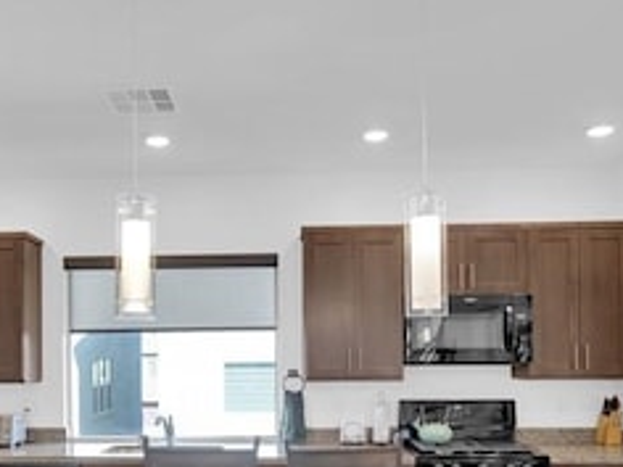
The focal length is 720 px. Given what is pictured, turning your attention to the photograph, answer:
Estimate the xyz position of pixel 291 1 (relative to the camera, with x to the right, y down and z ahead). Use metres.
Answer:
(-0.09, -0.80, 2.78)

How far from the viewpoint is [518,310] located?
4799 mm

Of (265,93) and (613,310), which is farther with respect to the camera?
(613,310)

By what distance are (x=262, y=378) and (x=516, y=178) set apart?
7.32ft

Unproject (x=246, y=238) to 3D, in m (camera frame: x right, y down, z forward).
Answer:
(-0.48, 0.07, 5.11)

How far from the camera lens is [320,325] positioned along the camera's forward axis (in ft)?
15.6

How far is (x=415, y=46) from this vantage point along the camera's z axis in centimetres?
320

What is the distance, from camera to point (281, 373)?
196 inches

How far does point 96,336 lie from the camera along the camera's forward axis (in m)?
5.05

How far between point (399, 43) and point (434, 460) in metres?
2.37

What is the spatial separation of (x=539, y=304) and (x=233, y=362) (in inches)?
82.6

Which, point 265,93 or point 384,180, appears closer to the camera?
point 265,93

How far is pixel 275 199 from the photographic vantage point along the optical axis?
517 cm

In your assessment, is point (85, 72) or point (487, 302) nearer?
point (85, 72)

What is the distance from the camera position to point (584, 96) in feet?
12.8

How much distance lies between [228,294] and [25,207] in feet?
5.17

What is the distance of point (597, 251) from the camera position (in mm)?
4904

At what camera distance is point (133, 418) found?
4.97m

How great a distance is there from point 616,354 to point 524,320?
2.06ft

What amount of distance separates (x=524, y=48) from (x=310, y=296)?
2.10m

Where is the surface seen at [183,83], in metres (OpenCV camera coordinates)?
(-0.61, -0.67, 3.48)
